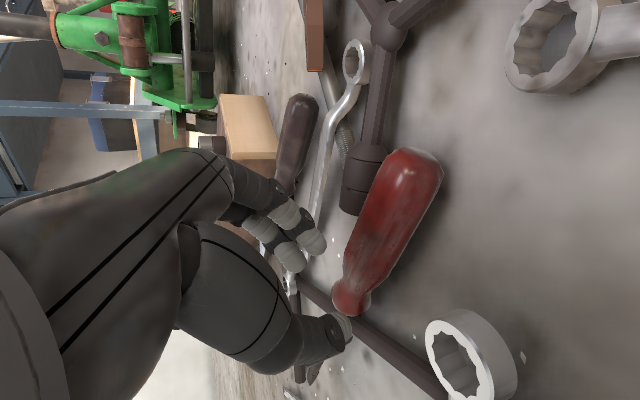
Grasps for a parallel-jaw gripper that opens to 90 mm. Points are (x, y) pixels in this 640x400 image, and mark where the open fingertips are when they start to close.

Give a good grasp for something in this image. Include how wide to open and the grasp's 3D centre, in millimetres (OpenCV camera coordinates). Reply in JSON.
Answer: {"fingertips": [[403, 144], [467, 191]], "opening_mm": 37, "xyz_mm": [41, -13, 122]}

